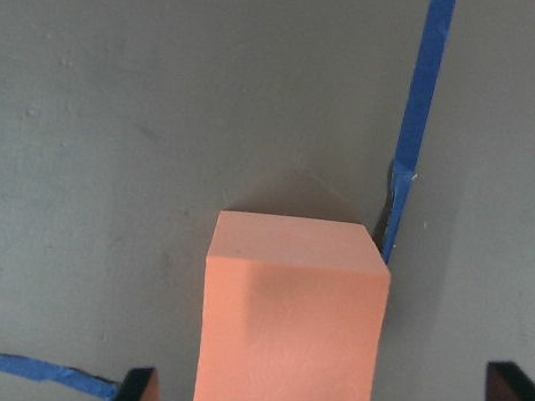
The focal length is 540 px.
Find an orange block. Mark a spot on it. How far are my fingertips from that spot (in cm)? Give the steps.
Where the fingertips would meet: pixel (318, 378), depth ≈ 16.0 cm
Orange block: pixel (297, 287), depth ≈ 17.4 cm
Ahead = object depth − fingertip depth = 17.4 − 16.0 = 1.4 cm
Right of the fingertips ≈ -0.6 cm
Down from the fingertips ≈ -2.5 cm
Distance = √(ahead² + right² + down²) = √(1.4² + (-0.6)² + (-2.5)²) = 2.9 cm
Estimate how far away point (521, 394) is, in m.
0.124
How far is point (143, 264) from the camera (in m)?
0.233
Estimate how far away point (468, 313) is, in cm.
23.8
